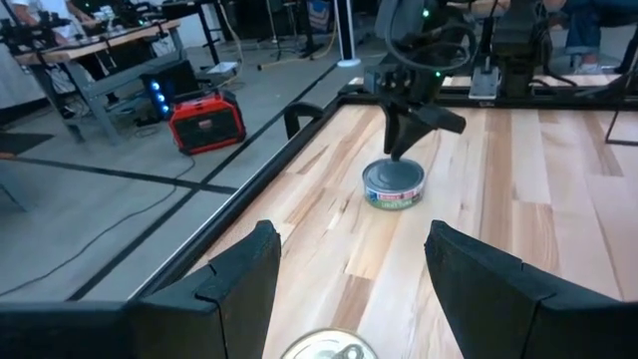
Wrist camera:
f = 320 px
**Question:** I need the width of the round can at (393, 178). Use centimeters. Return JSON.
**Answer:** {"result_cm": 8.2}

